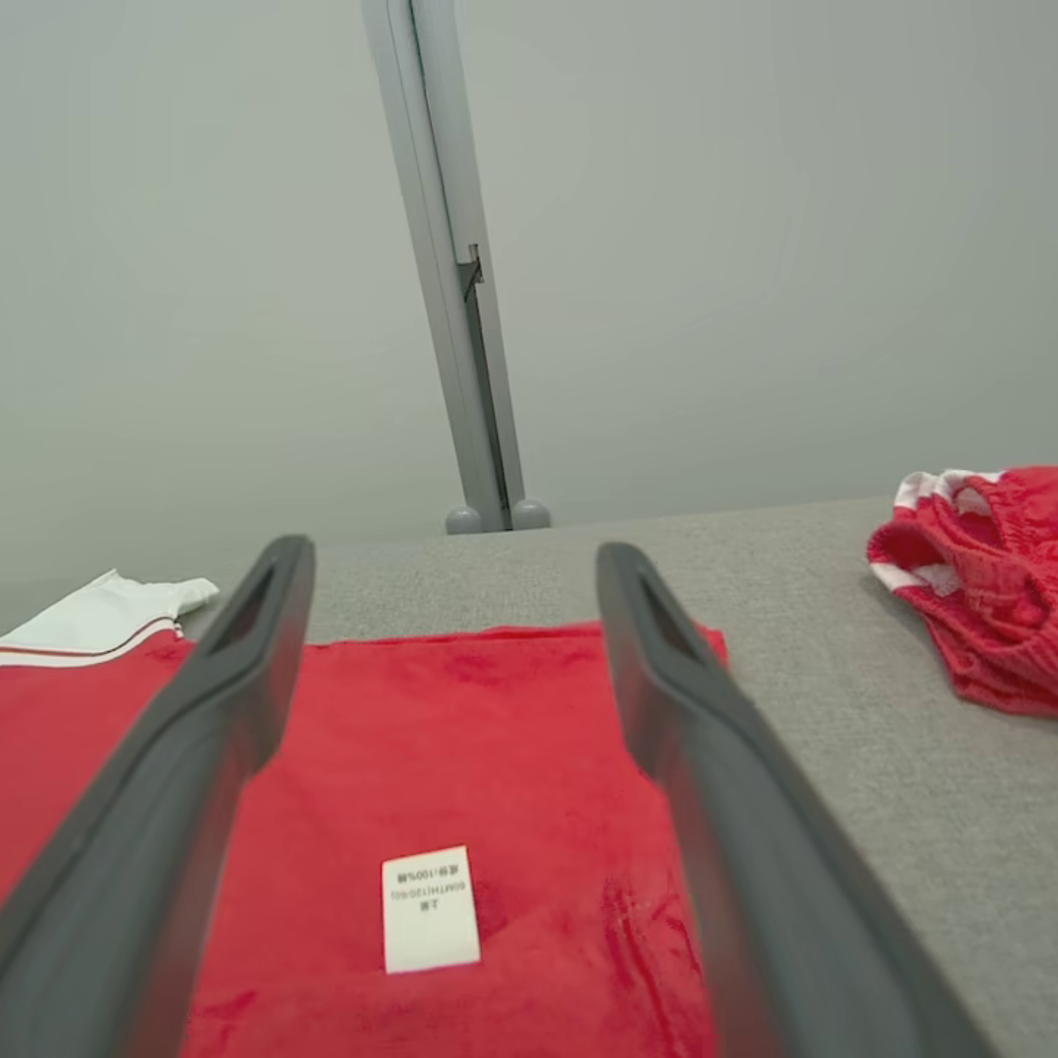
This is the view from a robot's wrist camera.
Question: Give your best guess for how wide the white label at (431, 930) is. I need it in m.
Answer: 0.025 metres

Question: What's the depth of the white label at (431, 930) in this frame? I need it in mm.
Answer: 195 millimetres

